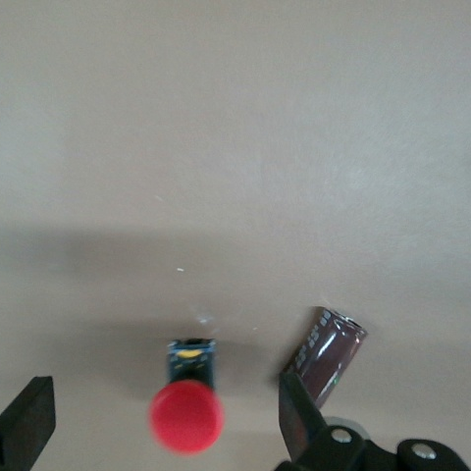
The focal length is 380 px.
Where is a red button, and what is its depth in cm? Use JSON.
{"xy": [185, 409], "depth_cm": 19.4}
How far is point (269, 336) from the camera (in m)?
0.263
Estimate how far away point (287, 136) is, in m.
0.250
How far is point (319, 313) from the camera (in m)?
0.261
